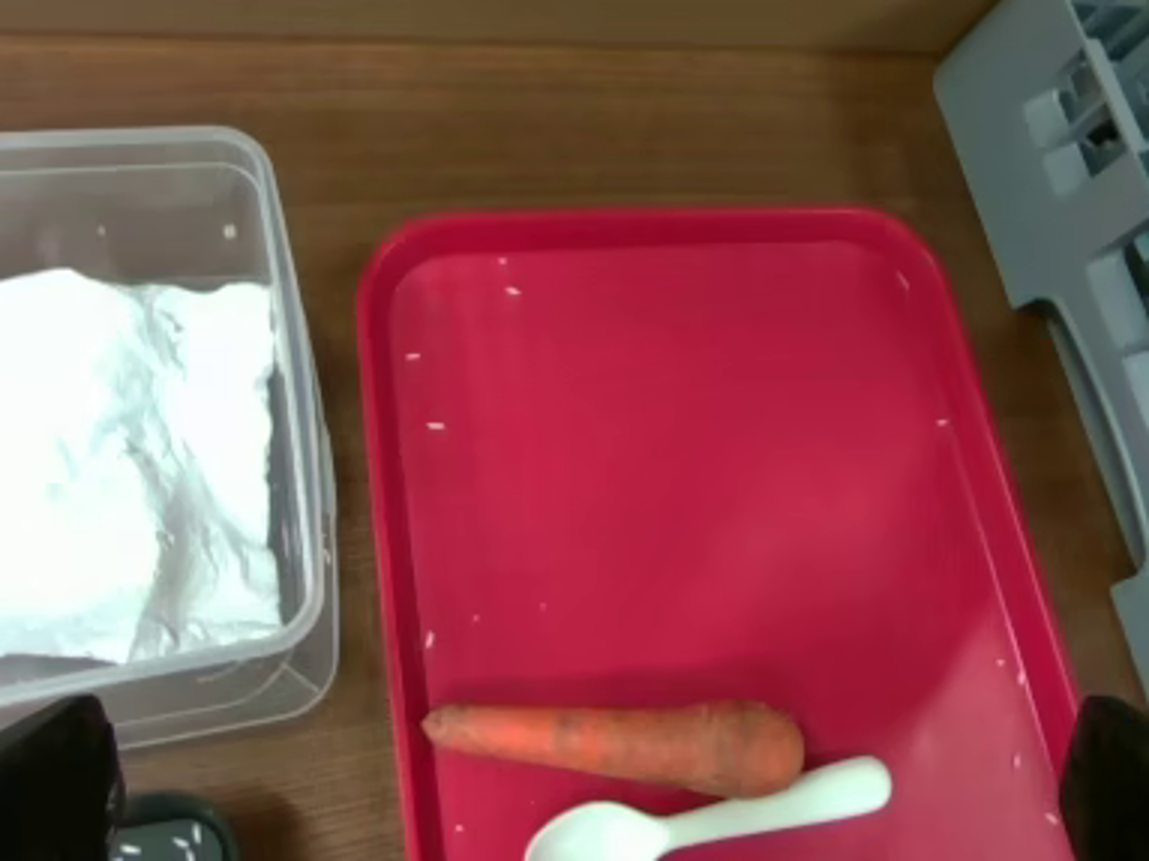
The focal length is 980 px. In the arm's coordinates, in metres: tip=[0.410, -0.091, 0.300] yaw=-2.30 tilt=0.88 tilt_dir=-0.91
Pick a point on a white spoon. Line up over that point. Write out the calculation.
White spoon: pixel (592, 850)
Going straight down, the gripper lands at: (425, 797)
Offset right in the image: about 0.064 m
Offset up in the image: about -0.018 m
Image right, in the arm's axes = (cos(yaw), sin(yaw)) = (cos(-2.30), sin(-2.30)) = (-0.666, -0.746)
Image up, in the arm's axes = (-sin(yaw), cos(yaw)) = (0.746, -0.666)
Move = offset right * image right + offset up * image up = 0.064 * (-0.666, -0.746) + (-0.018) * (0.746, -0.666) = (-0.056, -0.036) m
Target = tip + move = (0.410, -0.091) + (-0.056, -0.036) = (0.354, -0.127) m
Distance to move = sqrt((-0.056)^2 + (-0.036)^2) = 0.067 m
Lined up before moving (within 0.02 m)? 0.067 >= 0.02, so no
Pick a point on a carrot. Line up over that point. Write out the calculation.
Carrot: pixel (721, 748)
Going straight down, the gripper lands at: (425, 797)
Offset right in the image: about 0.108 m
Offset up in the image: about 0.019 m
Image right, in the arm's axes = (cos(yaw), sin(yaw)) = (cos(-2.30), sin(-2.30)) = (-0.666, -0.746)
Image up, in the arm's axes = (-sin(yaw), cos(yaw)) = (0.746, -0.666)
Move = offset right * image right + offset up * image up = 0.108 * (-0.666, -0.746) + 0.019 * (0.746, -0.666) = (-0.058, -0.093) m
Target = tip + move = (0.410, -0.091) + (-0.058, -0.093) = (0.352, -0.184) m
Distance to move = sqrt((-0.058)^2 + (-0.093)^2) = 0.110 m
Lined up before moving (within 0.02 m)? 0.110 >= 0.02, so no
